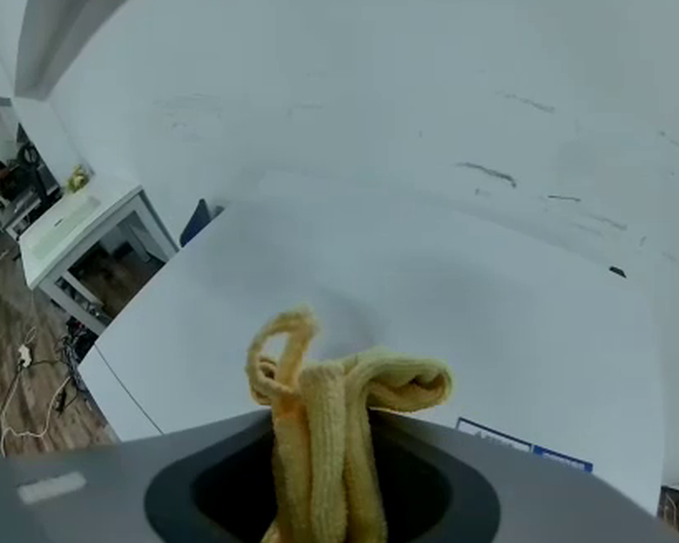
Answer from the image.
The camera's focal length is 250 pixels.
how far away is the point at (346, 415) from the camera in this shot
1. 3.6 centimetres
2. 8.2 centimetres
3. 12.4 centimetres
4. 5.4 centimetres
2
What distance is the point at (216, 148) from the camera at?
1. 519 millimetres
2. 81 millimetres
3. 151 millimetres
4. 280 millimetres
1
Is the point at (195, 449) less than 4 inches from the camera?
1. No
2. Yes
2
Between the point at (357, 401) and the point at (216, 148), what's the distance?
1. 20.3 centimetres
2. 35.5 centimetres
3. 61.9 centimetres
3
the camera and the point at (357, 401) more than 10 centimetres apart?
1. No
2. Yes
1
